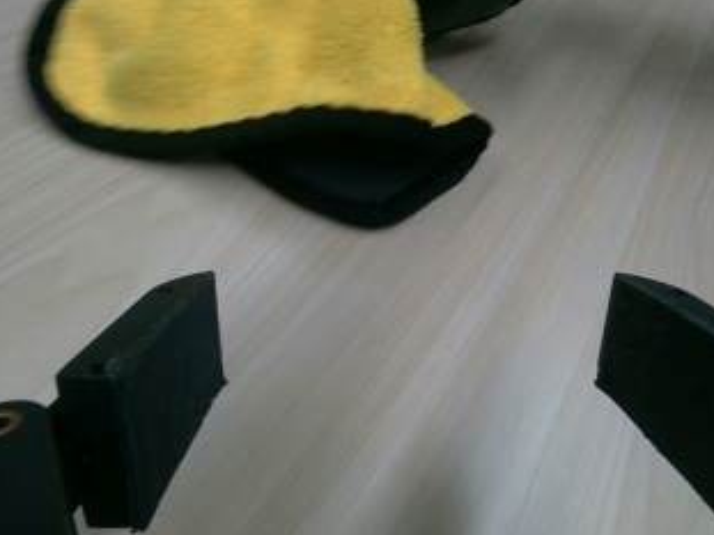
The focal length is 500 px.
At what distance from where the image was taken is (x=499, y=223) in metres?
0.187

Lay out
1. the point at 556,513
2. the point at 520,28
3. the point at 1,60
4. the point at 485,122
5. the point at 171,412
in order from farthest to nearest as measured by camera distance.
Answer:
the point at 520,28 → the point at 1,60 → the point at 485,122 → the point at 556,513 → the point at 171,412

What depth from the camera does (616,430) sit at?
144mm

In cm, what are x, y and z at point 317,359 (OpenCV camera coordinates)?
(-1.1, 2.7, 14.8)

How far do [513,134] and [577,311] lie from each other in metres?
0.091

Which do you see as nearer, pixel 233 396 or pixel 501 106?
pixel 233 396

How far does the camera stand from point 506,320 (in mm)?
163

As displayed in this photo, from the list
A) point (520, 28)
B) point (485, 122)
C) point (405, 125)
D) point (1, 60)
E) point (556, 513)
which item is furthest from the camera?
point (520, 28)

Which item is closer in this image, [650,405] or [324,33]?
[650,405]

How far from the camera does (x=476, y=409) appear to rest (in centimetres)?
14.4

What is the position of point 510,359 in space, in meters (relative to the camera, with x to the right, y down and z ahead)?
(0.048, 0.029, 0.155)

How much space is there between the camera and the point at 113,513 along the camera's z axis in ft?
0.216

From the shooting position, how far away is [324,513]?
124 mm

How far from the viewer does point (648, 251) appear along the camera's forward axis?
0.187m

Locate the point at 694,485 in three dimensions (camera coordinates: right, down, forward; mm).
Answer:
(50, 33, 73)

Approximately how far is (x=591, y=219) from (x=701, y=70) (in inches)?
6.20

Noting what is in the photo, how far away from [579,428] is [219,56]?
6.95 inches

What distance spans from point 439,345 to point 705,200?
0.476 ft

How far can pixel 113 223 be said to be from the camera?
168 millimetres

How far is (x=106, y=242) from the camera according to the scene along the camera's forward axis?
16.4 cm

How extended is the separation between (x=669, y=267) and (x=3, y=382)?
220 millimetres

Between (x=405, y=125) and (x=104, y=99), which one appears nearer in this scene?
(x=405, y=125)

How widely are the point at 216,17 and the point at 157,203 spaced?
0.075 m
